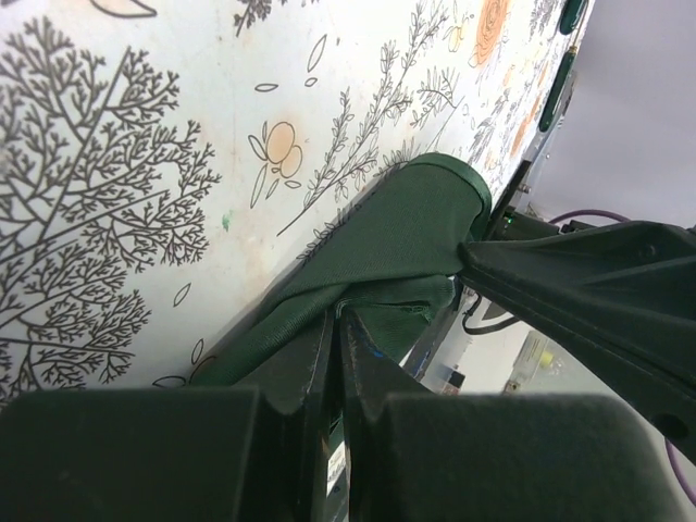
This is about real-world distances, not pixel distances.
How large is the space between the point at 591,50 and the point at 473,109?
46.3 cm

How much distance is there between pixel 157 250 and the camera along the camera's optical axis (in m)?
0.080

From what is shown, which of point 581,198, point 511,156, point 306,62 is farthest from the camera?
point 581,198

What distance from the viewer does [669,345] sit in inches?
4.79

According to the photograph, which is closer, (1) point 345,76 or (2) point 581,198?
(1) point 345,76

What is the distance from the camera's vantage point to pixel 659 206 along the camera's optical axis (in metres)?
0.657

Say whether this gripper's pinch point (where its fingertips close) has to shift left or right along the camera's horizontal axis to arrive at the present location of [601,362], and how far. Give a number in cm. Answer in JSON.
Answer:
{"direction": "right", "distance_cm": 8.5}

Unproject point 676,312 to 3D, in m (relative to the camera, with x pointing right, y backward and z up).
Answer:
(0.111, -0.138, -0.016)

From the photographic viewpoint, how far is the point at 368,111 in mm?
129

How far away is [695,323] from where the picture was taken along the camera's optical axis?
11.8cm

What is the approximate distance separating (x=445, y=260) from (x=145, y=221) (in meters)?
0.101

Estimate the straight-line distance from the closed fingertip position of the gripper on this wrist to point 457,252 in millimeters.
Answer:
49

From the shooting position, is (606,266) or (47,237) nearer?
(47,237)

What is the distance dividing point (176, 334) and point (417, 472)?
77mm

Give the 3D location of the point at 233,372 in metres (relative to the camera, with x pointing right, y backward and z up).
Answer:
(-0.027, -0.107, -0.027)

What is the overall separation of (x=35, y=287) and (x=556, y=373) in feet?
9.520

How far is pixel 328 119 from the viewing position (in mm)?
112

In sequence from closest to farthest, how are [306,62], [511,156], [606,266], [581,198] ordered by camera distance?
1. [306,62]
2. [606,266]
3. [511,156]
4. [581,198]

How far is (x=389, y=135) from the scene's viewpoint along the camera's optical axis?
0.489ft

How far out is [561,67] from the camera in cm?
43.6

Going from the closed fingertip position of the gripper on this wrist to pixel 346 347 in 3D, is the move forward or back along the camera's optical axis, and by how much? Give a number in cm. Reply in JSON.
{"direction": "back", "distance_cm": 4.6}

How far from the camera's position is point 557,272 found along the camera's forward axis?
0.144m

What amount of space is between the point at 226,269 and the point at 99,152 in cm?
4.2

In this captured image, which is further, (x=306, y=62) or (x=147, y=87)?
(x=306, y=62)

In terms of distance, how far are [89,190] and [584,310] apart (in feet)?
0.443

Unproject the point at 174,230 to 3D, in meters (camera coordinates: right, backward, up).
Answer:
(-0.032, -0.082, 0.007)

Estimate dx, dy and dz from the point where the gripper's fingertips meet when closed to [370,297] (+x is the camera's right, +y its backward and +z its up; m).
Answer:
(0.011, 0.013, 0.008)
